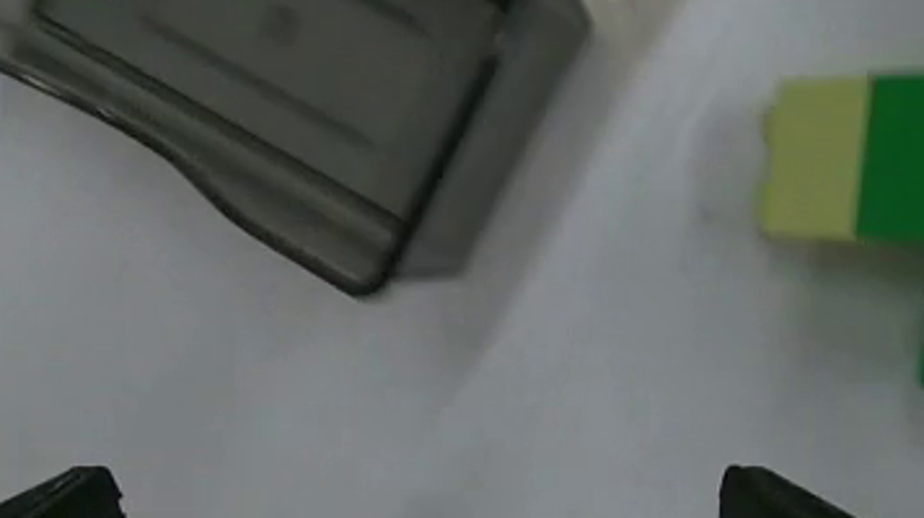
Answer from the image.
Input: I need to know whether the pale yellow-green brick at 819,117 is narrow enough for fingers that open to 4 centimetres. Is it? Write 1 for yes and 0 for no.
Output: 1
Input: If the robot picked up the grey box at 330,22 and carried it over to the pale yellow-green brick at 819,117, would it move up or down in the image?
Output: down
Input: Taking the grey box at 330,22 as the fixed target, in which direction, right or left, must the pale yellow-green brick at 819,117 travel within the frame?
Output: left
